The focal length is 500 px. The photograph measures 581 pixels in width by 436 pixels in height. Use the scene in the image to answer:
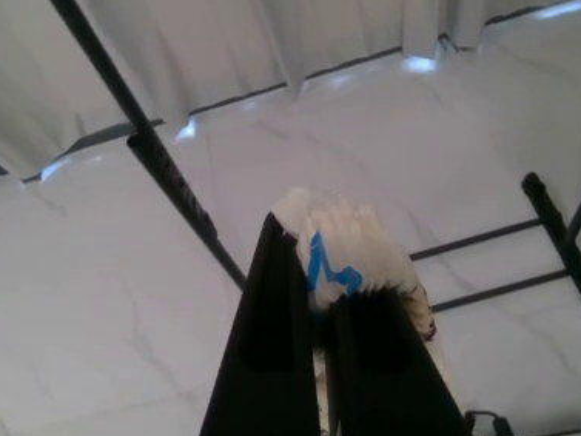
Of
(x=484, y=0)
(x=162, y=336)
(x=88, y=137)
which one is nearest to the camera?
(x=162, y=336)

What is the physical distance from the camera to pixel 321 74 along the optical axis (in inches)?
65.03

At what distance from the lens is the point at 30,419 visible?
1.236 metres

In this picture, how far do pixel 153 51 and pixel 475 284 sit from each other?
1.074m

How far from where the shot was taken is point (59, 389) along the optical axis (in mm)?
1267

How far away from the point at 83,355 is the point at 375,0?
128.4 centimetres

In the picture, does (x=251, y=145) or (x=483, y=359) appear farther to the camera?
(x=251, y=145)

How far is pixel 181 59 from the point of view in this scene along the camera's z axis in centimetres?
150.4

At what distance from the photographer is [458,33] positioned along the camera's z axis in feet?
5.058

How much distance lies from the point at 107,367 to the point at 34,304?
336 millimetres

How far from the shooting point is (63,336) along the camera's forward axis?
4.409 feet

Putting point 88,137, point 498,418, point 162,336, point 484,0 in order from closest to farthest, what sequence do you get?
point 498,418
point 162,336
point 484,0
point 88,137

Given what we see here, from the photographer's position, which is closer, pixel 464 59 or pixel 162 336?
pixel 162 336

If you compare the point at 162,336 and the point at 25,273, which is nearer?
the point at 162,336

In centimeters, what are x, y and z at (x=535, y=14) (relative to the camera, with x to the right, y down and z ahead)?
(75.7, -63.0, 159.9)

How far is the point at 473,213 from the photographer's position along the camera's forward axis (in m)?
1.302

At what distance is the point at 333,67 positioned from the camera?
64.69 inches

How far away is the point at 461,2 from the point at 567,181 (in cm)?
58.8

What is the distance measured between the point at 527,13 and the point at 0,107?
1643mm

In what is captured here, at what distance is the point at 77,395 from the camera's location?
1248 mm

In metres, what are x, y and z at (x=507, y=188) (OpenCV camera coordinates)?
(0.558, -0.074, 1.320)

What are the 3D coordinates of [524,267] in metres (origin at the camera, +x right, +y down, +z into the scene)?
(0.549, 0.117, 1.203)

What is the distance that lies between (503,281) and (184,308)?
0.797 m
